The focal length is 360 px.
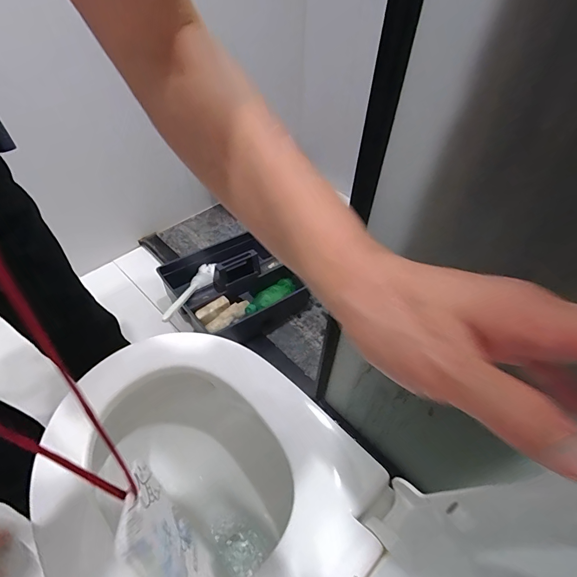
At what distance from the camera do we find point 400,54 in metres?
0.35

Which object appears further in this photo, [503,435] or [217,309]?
[217,309]

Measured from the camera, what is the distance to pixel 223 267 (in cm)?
101.0

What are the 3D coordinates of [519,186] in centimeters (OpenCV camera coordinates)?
(23.6, -10.4, 36.6)

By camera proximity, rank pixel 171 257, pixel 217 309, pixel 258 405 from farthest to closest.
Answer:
pixel 171 257 → pixel 217 309 → pixel 258 405

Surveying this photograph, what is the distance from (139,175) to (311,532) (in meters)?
1.38

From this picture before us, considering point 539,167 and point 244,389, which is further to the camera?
point 244,389

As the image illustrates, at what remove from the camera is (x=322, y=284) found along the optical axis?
6.90 inches

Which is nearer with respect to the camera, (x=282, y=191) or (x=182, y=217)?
(x=282, y=191)

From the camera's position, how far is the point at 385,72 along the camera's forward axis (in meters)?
0.35

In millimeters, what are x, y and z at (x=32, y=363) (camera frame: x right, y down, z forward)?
(-697, 205, 971)

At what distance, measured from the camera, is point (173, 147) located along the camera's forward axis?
0.26 m

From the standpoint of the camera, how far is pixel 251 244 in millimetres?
1158

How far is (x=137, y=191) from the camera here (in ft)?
4.67

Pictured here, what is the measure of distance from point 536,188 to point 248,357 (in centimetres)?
44.0

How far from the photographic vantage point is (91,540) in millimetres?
413

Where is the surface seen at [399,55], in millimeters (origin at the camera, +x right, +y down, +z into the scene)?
(108, -226, 346)

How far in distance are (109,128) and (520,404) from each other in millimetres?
1591

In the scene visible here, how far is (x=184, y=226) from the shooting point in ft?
4.46

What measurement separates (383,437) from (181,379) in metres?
0.42

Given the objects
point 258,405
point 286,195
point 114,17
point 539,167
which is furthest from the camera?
point 258,405

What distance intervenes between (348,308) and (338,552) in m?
0.38

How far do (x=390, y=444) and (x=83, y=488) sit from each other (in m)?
0.53
